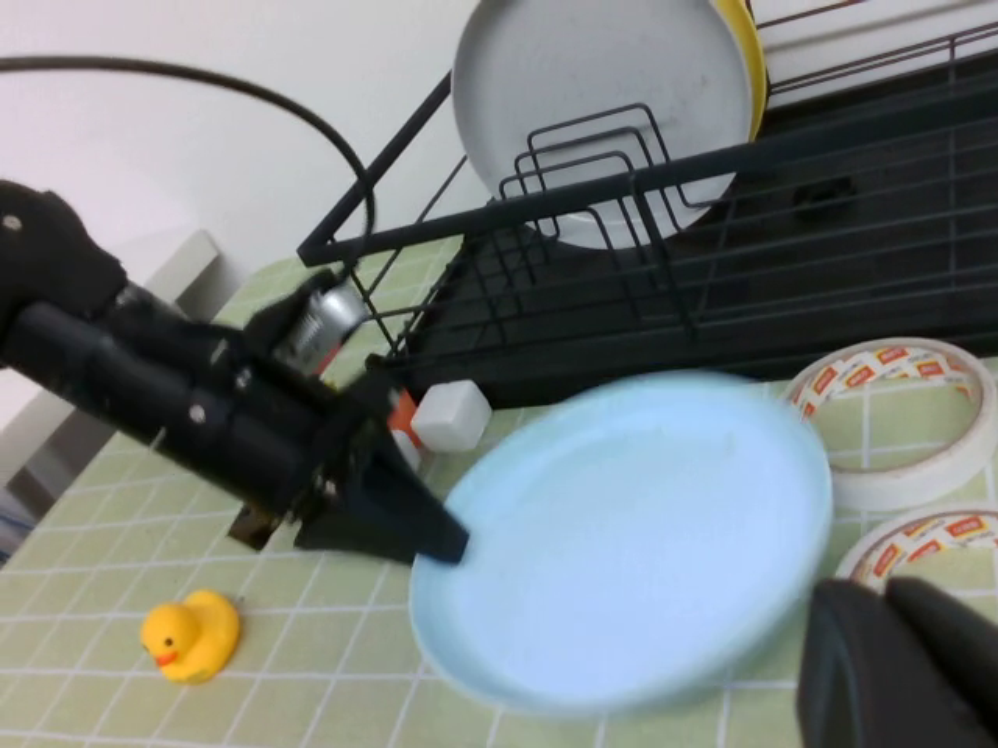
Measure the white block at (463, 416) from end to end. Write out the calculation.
True span ≈ 4.4 cm
Endpoints: (415, 416), (490, 416)
Apparent span = 490 − 415 = 75 px
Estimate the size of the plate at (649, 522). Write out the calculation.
True span ≈ 17.8 cm
Endpoints: (448, 680), (797, 419)
Apparent span = √((797 − 448)² + (680 − 419)²) = 436 px
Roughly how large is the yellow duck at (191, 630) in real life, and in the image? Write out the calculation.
True span ≈ 4.2 cm
Endpoints: (172, 603), (219, 669)
Apparent span = √((219 − 172)² + (669 − 603)²) = 81 px
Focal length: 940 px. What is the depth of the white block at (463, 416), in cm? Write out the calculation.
Depth = focal length × true span / apparent span = 940 × 4.4 / 75 = 55.1 cm
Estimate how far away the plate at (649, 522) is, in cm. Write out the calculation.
Depth = focal length × true span / apparent span = 940 × 17.8 / 436 = 38.4 cm
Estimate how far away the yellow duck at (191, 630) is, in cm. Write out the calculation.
Depth = focal length × true span / apparent span = 940 × 4.2 / 81 = 48.7 cm
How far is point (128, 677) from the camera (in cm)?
52.3
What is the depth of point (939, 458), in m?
0.381
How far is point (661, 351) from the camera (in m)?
0.500
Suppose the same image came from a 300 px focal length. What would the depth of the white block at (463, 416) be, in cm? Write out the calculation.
Depth = focal length × true span / apparent span = 300 × 4.4 / 75 = 17.6 cm
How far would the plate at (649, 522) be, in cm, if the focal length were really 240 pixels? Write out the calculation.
Depth = focal length × true span / apparent span = 240 × 17.8 / 436 = 9.8 cm
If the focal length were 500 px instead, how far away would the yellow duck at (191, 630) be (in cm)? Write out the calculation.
Depth = focal length × true span / apparent span = 500 × 4.2 / 81 = 25.9 cm
